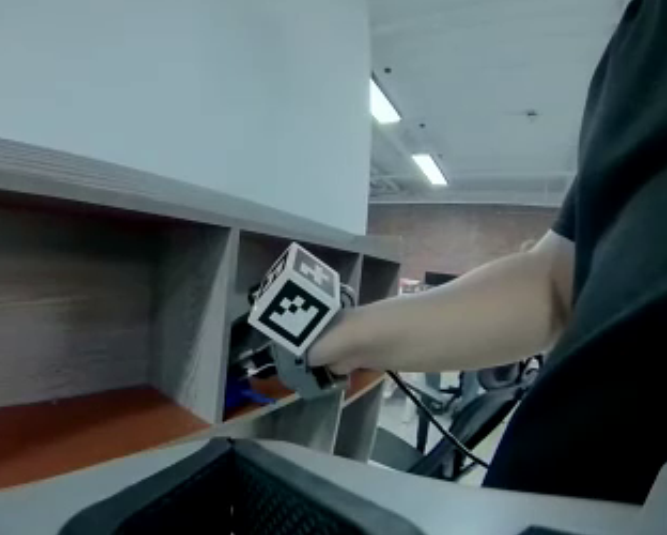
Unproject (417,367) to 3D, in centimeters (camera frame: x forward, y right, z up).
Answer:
(34.8, 9.3, -10.4)

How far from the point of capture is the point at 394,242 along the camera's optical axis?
804mm

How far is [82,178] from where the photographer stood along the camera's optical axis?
0.822 ft

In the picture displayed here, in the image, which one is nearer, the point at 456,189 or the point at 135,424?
the point at 135,424

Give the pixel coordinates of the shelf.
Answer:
(210,437)

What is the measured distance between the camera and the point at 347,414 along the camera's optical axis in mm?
831

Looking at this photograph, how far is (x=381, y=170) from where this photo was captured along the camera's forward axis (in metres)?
4.48

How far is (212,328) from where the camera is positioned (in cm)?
29.9

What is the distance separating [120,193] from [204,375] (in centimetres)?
20.3

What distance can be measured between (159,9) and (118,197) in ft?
1.08

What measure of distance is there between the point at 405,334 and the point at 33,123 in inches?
16.99

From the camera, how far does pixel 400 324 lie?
13.23 inches

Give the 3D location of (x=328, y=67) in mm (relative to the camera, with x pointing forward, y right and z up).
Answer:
(716, 10, 471)

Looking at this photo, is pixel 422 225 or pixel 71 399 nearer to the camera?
pixel 71 399

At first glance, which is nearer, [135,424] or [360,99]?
[135,424]

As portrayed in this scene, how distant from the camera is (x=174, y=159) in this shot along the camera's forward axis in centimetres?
36.7

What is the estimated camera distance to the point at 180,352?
321 mm

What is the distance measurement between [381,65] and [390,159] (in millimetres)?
1781
